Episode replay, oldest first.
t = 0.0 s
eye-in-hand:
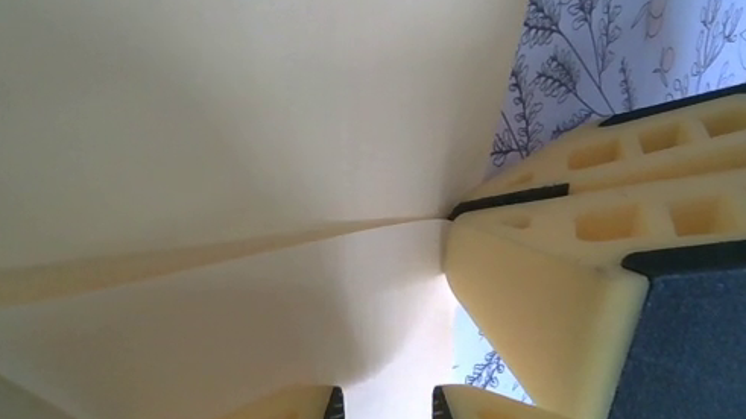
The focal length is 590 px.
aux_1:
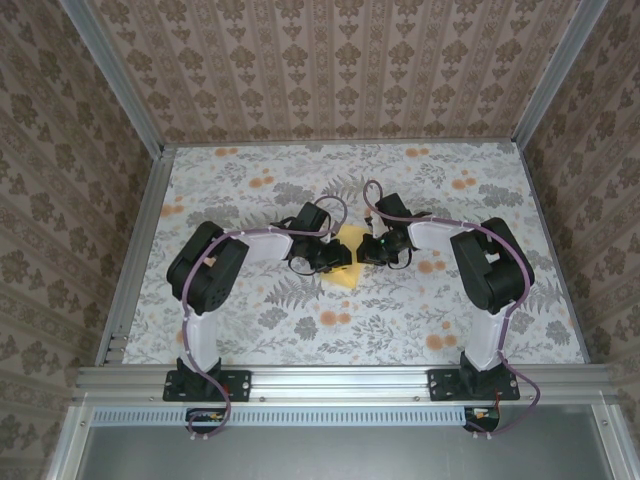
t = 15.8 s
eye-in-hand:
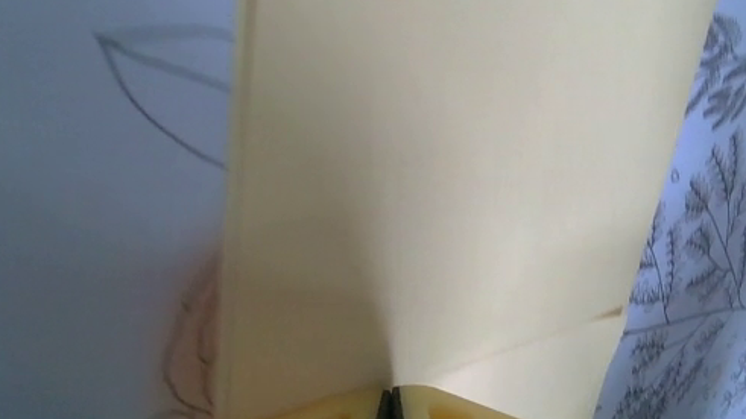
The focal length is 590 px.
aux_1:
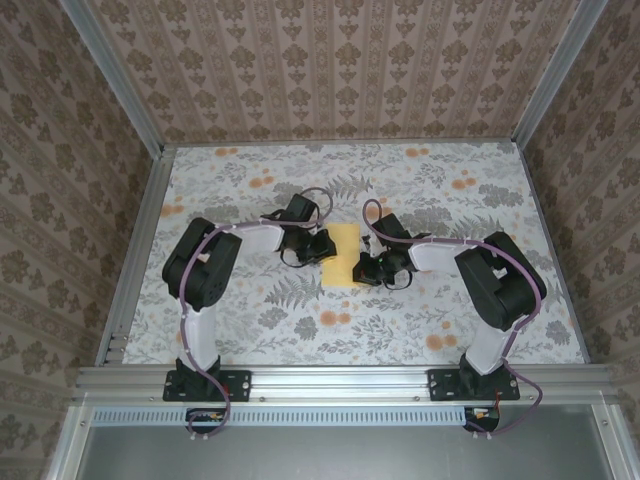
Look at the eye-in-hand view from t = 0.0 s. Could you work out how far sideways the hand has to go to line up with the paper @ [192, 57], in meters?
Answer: 0.023 metres left
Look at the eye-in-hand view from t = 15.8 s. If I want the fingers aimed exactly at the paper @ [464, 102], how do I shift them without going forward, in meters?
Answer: 0.010 metres right, 0.047 metres up
